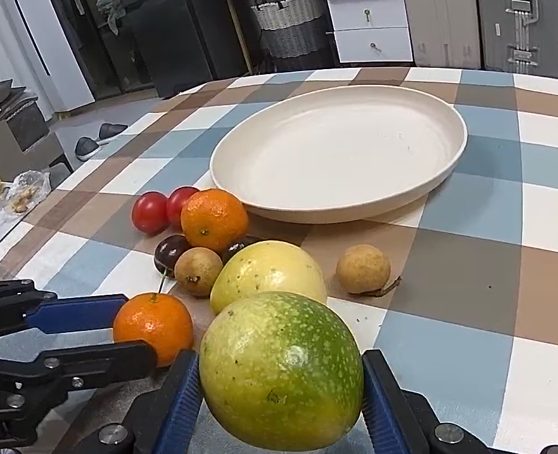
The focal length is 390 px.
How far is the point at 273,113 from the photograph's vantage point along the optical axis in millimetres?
413

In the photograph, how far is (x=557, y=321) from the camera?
0.174 meters

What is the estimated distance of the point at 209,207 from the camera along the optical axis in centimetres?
26.2

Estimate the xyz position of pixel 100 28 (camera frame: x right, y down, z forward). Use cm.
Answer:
(-144.6, -166.0, 265.4)

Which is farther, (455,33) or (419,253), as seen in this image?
(455,33)

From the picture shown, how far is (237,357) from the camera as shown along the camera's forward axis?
10.1 cm

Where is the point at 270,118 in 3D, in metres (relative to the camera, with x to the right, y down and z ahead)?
(-0.009, -0.118, 0.411)

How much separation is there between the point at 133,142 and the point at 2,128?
1188mm

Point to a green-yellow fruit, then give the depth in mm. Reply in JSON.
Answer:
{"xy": [282, 370], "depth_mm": 97}

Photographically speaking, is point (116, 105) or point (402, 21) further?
point (116, 105)

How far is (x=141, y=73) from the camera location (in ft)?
9.198

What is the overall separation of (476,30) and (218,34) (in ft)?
4.954

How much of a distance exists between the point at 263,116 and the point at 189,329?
0.275 metres

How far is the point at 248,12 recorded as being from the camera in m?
2.214

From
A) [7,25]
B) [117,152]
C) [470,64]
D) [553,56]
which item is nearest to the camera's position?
[117,152]

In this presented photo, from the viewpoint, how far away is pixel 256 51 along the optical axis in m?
2.355

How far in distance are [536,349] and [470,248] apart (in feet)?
0.276

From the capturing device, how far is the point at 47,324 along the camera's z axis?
0.185 metres
